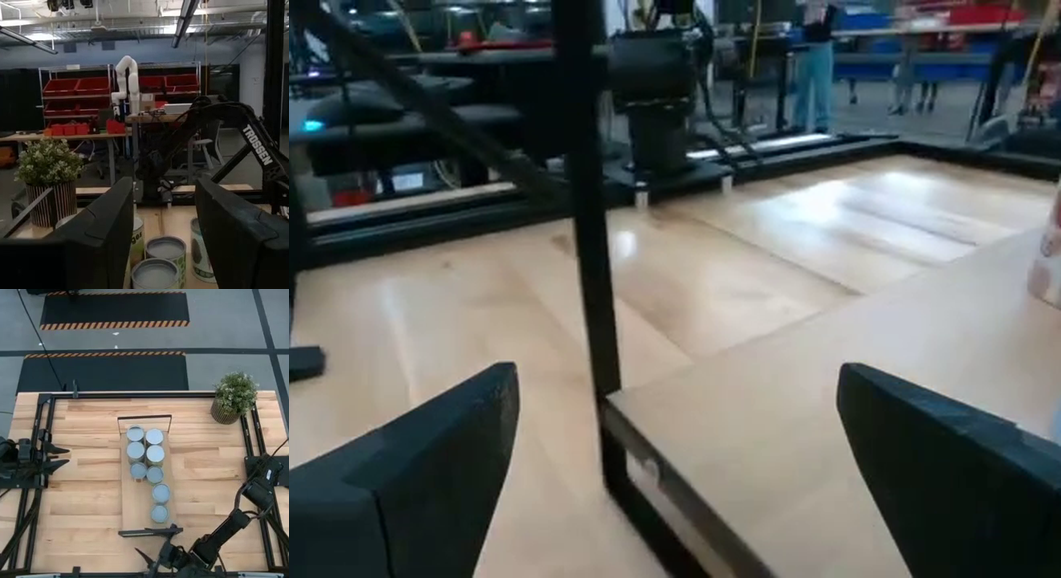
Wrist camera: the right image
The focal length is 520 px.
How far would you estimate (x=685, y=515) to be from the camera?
140mm

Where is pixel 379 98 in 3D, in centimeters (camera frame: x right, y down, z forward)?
(-39.8, -25.7, 67.4)

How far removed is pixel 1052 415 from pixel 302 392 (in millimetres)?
314

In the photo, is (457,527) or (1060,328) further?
(1060,328)

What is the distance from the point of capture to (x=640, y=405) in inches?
6.67

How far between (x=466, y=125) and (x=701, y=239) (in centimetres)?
21.7

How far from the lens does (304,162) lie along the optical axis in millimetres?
626

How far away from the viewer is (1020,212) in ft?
1.617

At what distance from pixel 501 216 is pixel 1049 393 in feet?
1.353

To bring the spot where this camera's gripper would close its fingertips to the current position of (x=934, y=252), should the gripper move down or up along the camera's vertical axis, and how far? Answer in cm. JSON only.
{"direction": "up", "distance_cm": 4.7}

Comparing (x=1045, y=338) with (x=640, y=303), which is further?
(x=640, y=303)

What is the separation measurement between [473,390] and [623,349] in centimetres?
19.7

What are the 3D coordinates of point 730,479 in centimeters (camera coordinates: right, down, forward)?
(1.5, 5.1, 14.0)

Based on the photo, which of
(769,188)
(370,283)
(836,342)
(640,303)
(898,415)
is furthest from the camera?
(769,188)

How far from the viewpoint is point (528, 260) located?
1.321 feet

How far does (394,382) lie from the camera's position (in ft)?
0.838

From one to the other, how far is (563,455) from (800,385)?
9.8 cm

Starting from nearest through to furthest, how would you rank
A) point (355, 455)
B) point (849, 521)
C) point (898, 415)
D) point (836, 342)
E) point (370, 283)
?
point (355, 455) → point (898, 415) → point (849, 521) → point (836, 342) → point (370, 283)

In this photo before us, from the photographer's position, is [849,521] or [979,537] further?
[849,521]

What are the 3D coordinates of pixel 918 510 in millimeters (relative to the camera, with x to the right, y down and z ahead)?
(39, 35, 86)

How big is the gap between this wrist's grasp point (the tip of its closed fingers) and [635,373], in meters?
0.156

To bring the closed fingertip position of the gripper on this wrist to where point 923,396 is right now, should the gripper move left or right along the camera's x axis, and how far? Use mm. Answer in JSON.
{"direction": "right", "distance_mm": 40}

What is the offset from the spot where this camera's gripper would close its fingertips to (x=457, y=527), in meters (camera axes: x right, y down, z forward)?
(-0.035, 0.016, -0.034)

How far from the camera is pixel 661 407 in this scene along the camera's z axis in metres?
0.169

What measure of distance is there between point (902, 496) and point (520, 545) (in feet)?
0.429

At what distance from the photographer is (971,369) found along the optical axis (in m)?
0.189

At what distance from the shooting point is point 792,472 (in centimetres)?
14.3
